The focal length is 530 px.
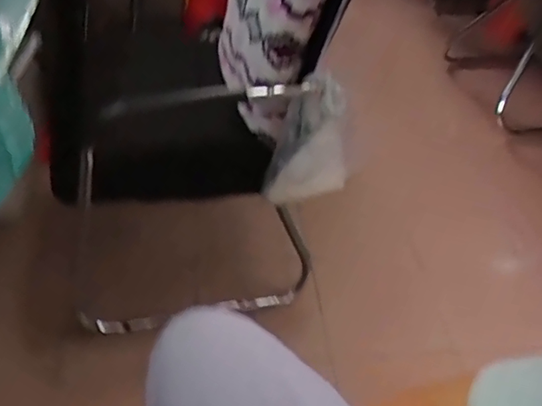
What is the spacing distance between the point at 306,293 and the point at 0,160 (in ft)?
2.620

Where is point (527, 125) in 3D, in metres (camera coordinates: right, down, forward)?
(0.769, -0.232, 1.595)

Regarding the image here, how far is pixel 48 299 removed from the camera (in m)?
1.269

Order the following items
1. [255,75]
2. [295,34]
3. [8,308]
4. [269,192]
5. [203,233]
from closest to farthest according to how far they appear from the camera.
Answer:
[295,34] → [255,75] → [269,192] → [203,233] → [8,308]

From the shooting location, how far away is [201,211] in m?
1.072

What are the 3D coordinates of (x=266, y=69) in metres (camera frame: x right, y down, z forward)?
(-0.007, -0.208, 0.831)

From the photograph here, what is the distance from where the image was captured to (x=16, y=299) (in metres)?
1.254

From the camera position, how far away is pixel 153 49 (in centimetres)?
88.2

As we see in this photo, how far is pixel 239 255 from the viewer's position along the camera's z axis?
3.818ft

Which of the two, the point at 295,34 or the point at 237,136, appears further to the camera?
the point at 237,136

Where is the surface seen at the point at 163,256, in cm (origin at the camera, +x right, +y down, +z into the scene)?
(-24.6, 12.2, 121.8)

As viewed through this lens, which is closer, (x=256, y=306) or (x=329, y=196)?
(x=329, y=196)

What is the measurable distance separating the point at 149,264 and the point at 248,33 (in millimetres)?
617

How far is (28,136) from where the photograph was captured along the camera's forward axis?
1.968ft

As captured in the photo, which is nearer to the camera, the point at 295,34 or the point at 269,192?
the point at 295,34

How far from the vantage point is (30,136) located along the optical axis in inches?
23.76

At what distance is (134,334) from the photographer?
3.710 ft

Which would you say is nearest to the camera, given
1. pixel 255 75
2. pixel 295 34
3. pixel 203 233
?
pixel 295 34

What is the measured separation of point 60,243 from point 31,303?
0.171m

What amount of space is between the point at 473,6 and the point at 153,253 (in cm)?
99.1

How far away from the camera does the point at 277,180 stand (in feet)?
3.080

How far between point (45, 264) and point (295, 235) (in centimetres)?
60.6

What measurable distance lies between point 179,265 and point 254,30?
0.606 metres
